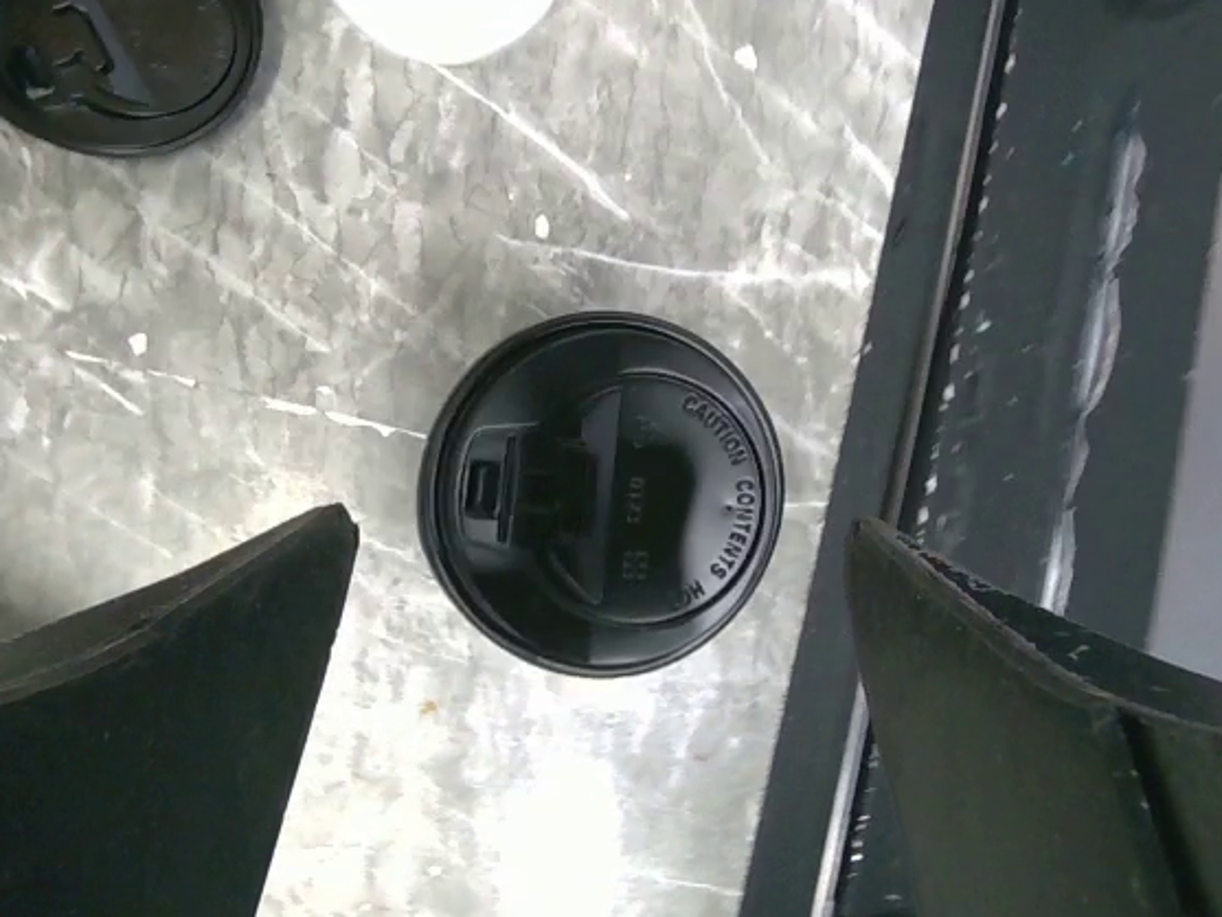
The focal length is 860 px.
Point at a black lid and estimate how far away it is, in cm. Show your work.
Location: (600, 488)
Edge pixels: (474, 621), (730, 365)
Size in the image = sqrt((730 - 474)**2 + (621 - 365)**2) = 362 px
Actual size ~ 8.4 cm
Depth = focal length * actual size / size in the image = 860 * 8.4 / 362 = 20.0 cm
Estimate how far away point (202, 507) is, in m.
0.29
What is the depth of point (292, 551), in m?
0.12
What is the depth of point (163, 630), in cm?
9.1
